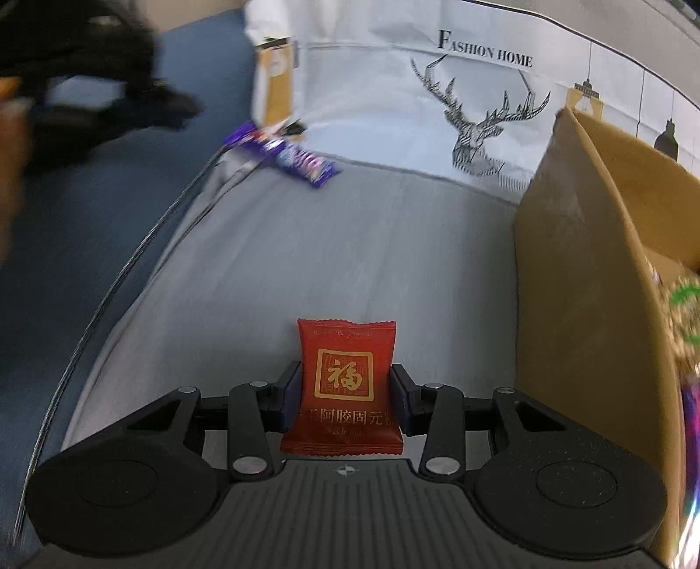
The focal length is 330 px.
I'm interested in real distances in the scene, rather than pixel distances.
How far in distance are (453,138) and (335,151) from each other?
6.16 inches

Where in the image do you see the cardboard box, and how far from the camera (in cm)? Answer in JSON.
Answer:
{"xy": [582, 284], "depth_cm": 13.9}

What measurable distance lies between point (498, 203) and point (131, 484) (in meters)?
0.34

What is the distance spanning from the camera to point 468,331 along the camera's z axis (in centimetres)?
21.6

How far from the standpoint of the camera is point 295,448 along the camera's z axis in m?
0.12

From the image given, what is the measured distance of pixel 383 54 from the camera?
35.0 cm

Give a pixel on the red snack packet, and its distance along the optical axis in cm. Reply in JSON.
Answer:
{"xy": [346, 385], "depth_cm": 12.9}

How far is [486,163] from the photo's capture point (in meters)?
0.34

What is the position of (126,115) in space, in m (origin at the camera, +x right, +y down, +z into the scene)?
(-0.126, -0.102, 0.134)

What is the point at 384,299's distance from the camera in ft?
0.76

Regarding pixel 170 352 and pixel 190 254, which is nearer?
pixel 170 352

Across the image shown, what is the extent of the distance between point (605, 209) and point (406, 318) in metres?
0.15

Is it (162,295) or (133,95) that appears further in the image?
(162,295)

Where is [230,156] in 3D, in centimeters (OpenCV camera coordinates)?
(-12.6, -14.8, 31.5)

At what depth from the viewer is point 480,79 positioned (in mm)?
336

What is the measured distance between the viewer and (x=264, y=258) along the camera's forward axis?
25.2cm

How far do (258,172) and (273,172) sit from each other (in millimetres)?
18

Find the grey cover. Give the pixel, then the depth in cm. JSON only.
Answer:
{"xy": [350, 244], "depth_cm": 26.0}

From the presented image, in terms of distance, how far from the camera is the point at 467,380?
0.20 meters

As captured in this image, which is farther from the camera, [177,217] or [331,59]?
[331,59]
